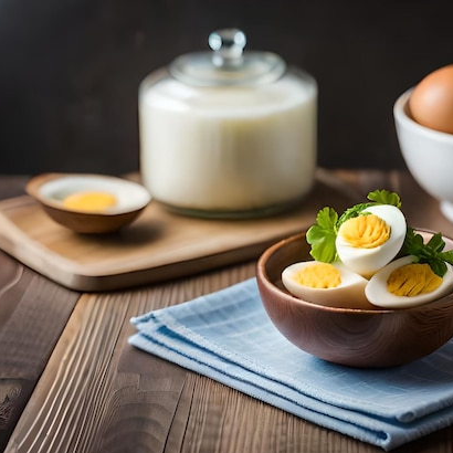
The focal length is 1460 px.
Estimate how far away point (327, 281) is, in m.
0.718
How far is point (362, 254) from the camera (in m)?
0.719
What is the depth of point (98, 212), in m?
0.904
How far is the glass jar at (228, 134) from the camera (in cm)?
91.7
